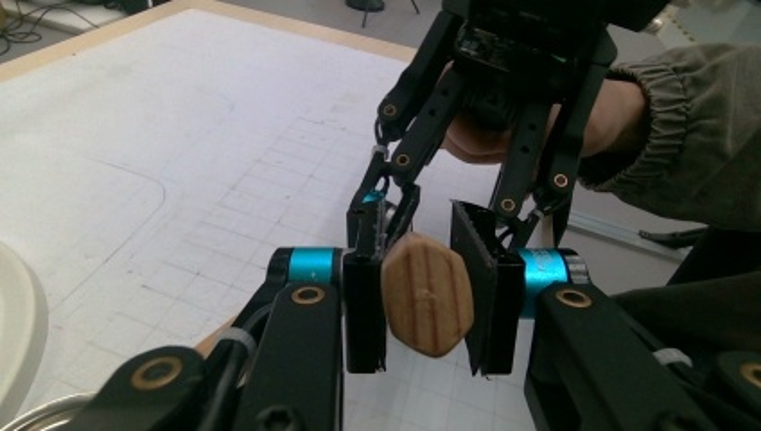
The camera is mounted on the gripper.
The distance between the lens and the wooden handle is 3 in.
